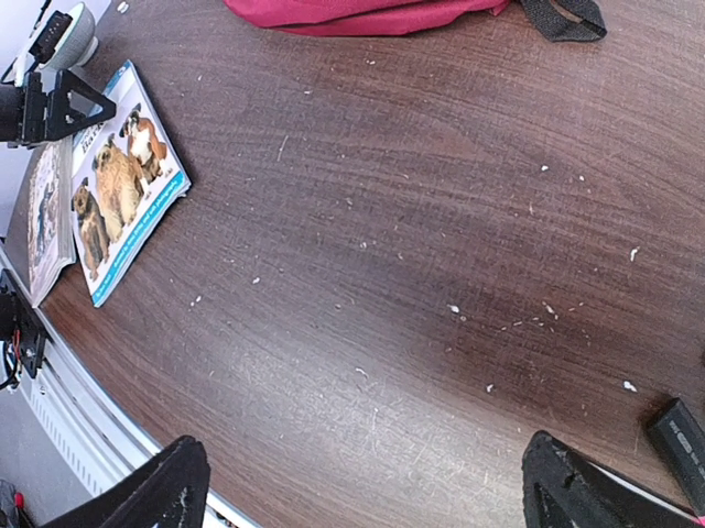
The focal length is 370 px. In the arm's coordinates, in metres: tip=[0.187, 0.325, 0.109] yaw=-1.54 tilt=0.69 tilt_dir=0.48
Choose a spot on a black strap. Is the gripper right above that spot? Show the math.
Black strap: at (549, 21)
Spot straight below the gripper: (427, 400)
Offset right in the picture: about 0.101 m
Offset up in the picture: about 0.221 m
Picture right, in the arm's axes = (cos(yaw), sin(yaw)) = (cos(-1.54), sin(-1.54)) = (0.031, -1.000)
Picture up, in the arm's axes = (-sin(yaw), cos(yaw)) = (1.000, 0.031)
Move = offset right * picture right + offset up * picture up = 0.101 * (0.031, -1.000) + 0.221 * (1.000, 0.031) = (0.224, -0.094) m
New position = tip + move = (0.187, 0.325) + (0.224, -0.094) = (0.411, 0.231) m
Length of the move = sqrt(0.224^2 + (-0.094)^2) = 0.243 m
Lined up (within 0.02 m)? 0.243 >= 0.02, so no
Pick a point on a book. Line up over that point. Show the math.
Book: at (128, 173)
Spot straight below the gripper: (427, 400)
Offset right in the picture: about -0.236 m
Offset up in the picture: about 0.167 m
Picture right, in the arm's axes = (cos(yaw), sin(yaw)) = (cos(-1.54), sin(-1.54)) = (0.031, -1.000)
Picture up, in the arm's axes = (-sin(yaw), cos(yaw)) = (1.000, 0.031)
Move = offset right * picture right + offset up * picture up = -0.236 * (0.031, -1.000) + 0.167 * (1.000, 0.031) = (0.160, 0.241) m
New position = tip + move = (0.187, 0.325) + (0.160, 0.241) = (0.347, 0.566) m
Length of the move = sqrt(0.160^2 + 0.241^2) = 0.289 m
Lined up already (within 0.02 m)? 0.289 >= 0.02, so no
